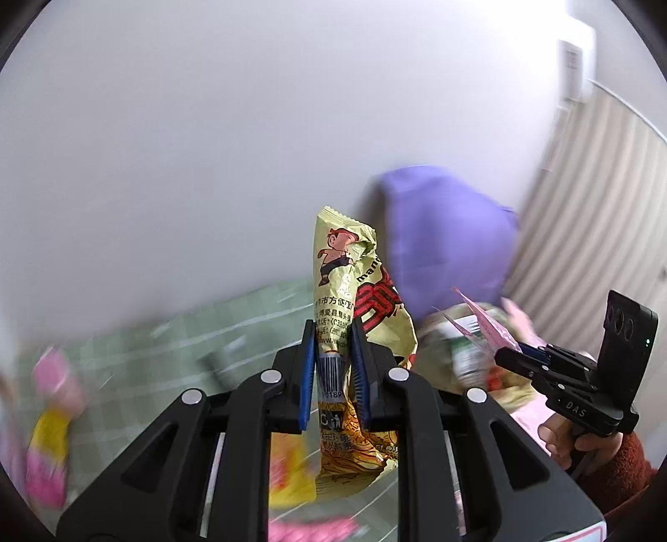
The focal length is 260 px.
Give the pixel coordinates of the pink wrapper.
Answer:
(492, 329)

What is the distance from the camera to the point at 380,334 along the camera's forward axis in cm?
13.4

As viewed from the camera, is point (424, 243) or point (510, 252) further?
point (510, 252)

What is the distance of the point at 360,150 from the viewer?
1.120 ft

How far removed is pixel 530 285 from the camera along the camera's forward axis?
5.325ft

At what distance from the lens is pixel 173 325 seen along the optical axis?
0.293m

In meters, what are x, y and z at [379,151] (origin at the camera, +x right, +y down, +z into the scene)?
(0.075, -0.179, 0.362)

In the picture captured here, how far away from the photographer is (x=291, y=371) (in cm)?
8.4

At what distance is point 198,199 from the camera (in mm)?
246

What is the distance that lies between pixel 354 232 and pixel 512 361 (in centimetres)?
19.4

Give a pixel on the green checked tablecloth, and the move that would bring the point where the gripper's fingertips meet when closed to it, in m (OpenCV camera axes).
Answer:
(138, 346), offset (-0.251, 0.067, 0.126)

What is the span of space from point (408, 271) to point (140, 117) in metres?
0.436

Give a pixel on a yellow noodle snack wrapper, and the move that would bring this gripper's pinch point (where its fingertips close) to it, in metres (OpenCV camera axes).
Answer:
(345, 284), offset (0.007, -0.028, -0.024)

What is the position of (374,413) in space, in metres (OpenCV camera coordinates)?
(0.013, 0.041, 0.065)

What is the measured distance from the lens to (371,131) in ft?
1.075

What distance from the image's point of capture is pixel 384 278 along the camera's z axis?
136 millimetres

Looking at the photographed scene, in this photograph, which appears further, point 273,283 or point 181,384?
point 273,283

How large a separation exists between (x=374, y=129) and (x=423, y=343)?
1.044ft

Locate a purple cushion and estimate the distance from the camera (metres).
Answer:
(450, 237), 0.430 metres

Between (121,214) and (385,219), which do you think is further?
(385,219)

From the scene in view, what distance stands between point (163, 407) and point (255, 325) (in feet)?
0.553
